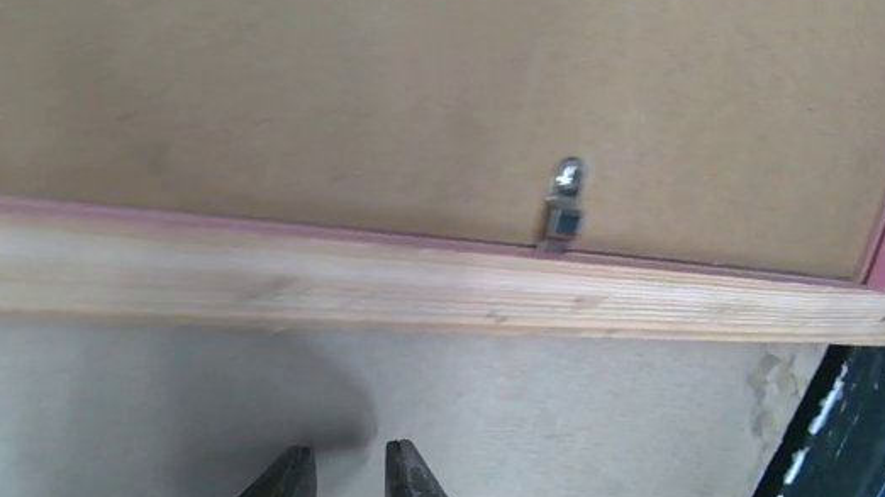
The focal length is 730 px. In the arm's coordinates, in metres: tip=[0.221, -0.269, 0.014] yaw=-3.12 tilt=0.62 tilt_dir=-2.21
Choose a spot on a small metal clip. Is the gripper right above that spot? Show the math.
Small metal clip: pixel (560, 207)
Spot straight below the gripper: (342, 447)
Offset right in the picture ≈ 0.048 m
Offset up in the picture ≈ 0.047 m
Picture right, in the arm's axes = (cos(yaw), sin(yaw)) = (cos(-3.12), sin(-3.12)) = (-1.000, -0.022)
Picture up, in the arm's axes = (-sin(yaw), cos(yaw)) = (0.022, -1.000)
Move = offset right · picture right + offset up · picture up = 0.048 · (-1.000, -0.022) + 0.047 · (0.022, -1.000) = (-0.047, -0.048) m
New position = tip + move = (0.221, -0.269) + (-0.047, -0.048) = (0.174, -0.317) m
Length of the move = √((-0.047)² + (-0.048)²) = 0.067 m
Lined up (within 0.02 m)? 0.067 ≥ 0.02, so no
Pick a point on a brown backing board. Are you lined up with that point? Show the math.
Brown backing board: pixel (345, 72)
Spot straight below the gripper: (342, 447)
Offset right in the picture ≈ 0.001 m
Offset up in the picture ≈ 0.074 m
Picture right, in the arm's axes = (cos(yaw), sin(yaw)) = (cos(-3.12), sin(-3.12)) = (-1.000, -0.022)
Picture up, in the arm's axes = (-sin(yaw), cos(yaw)) = (0.022, -1.000)
Move = offset right · picture right + offset up · picture up = 0.001 · (-1.000, -0.022) + 0.074 · (0.022, -1.000) = (0.001, -0.074) m
New position = tip + move = (0.221, -0.269) + (0.001, -0.074) = (0.222, -0.343) m
Length of the move = √(0.001² + (-0.074)²) = 0.074 m
Lined up (within 0.02 m)? 0.074 ≥ 0.02, so no
